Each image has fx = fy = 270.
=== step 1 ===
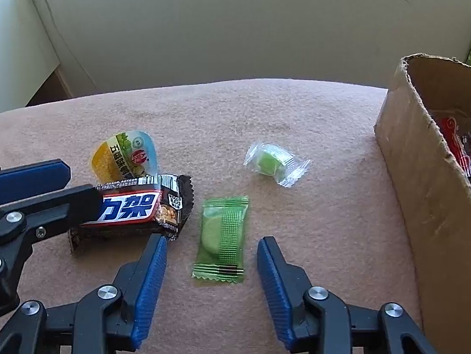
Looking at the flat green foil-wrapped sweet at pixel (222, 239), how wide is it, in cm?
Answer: 2.2 centimeters
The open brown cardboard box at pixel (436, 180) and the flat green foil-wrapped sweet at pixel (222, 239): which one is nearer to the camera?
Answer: the open brown cardboard box
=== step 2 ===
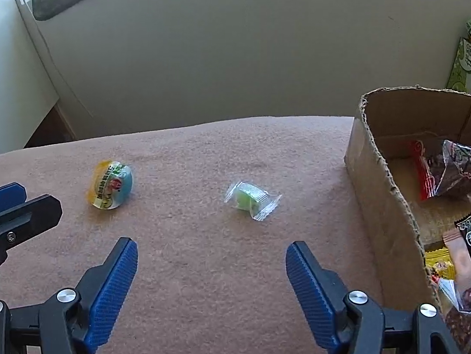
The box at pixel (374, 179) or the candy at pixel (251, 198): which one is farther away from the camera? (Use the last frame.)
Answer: the candy
